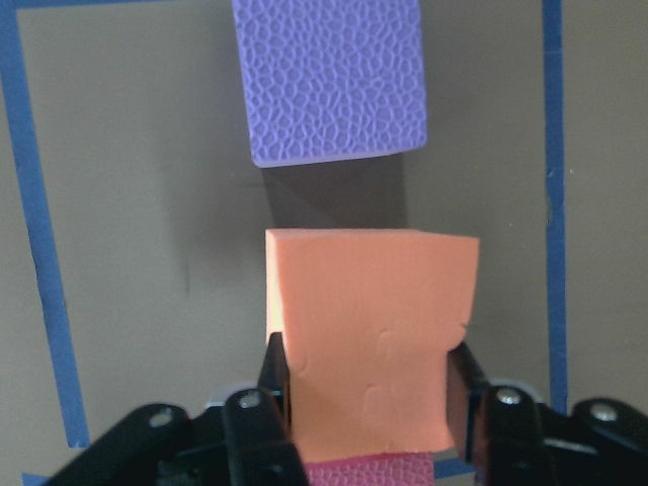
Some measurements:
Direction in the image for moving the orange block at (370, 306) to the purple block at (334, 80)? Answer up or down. Up
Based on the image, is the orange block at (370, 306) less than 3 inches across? Yep
